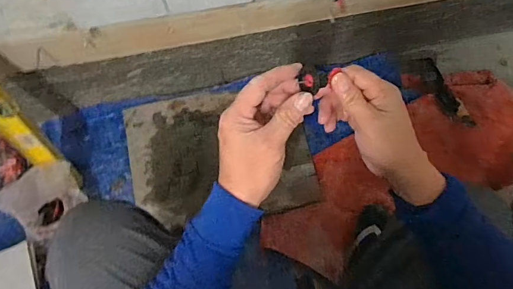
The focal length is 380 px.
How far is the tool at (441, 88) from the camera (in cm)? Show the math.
Edge pixels: (419, 57), (467, 125)
Actual size across the view ≈ 21.8 cm
Apparent size = √((467 - 419)² + (125 - 57)²) = 83 px
Depth = focal length × actual size / apparent size = 380 × 21.8 / 83 = 99.8 cm
